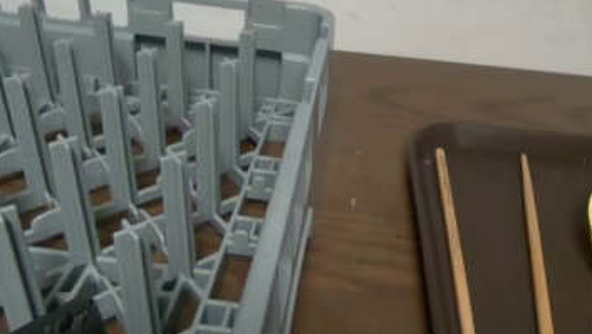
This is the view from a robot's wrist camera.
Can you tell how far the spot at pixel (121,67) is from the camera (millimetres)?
The camera is 462 millimetres from the spot at pixel (121,67).
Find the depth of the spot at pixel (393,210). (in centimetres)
That's 38.3 centimetres.
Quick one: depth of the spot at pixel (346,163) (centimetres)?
The depth is 42.9 centimetres.
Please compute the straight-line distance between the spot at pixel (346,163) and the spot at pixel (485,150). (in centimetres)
Around 12.3 centimetres, point to point.
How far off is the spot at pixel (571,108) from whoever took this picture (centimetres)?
Approximately 53.1 centimetres.
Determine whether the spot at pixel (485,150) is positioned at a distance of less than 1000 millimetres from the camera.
yep
